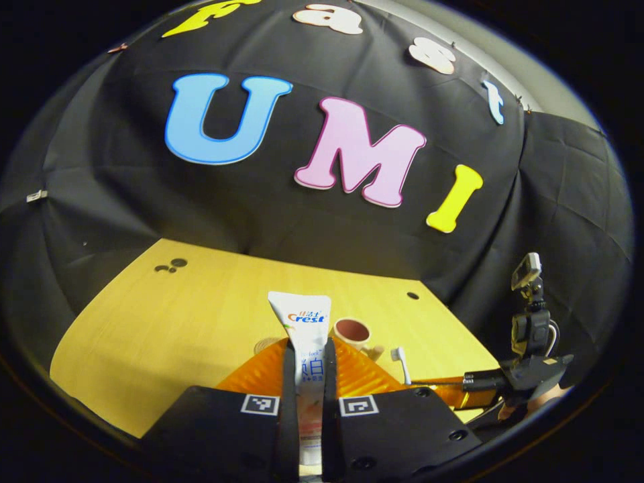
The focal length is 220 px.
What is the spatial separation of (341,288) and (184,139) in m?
0.70

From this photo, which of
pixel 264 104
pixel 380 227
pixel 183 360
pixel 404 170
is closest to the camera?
pixel 183 360

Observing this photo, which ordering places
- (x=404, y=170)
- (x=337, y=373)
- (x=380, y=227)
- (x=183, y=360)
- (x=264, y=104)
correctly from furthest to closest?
(x=380, y=227) > (x=404, y=170) > (x=264, y=104) > (x=183, y=360) > (x=337, y=373)

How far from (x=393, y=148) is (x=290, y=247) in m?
0.49

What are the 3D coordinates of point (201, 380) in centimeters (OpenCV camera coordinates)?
(-19.8, 26.1, 24.4)

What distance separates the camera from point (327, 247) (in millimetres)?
724

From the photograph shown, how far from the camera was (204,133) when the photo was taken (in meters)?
0.44

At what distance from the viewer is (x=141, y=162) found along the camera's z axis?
16.60 inches

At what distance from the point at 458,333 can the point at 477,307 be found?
42.4 centimetres

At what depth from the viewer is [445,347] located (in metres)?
0.52

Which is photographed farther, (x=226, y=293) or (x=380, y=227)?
(x=380, y=227)

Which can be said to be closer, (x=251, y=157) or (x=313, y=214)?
(x=251, y=157)

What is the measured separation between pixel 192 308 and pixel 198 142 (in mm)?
474

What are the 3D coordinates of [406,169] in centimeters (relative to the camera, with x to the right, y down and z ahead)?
(27.0, -26.3, 61.7)

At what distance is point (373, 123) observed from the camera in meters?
0.53

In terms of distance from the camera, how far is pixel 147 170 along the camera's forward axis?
1.450 feet

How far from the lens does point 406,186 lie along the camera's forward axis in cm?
64.6

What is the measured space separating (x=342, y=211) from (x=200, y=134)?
1.620 ft

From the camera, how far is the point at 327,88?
455 millimetres

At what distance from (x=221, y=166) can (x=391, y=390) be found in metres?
0.62

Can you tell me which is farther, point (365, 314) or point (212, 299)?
point (365, 314)

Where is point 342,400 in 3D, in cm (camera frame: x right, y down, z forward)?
(0.9, 7.0, 6.2)

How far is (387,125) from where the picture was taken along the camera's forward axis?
21.21 inches
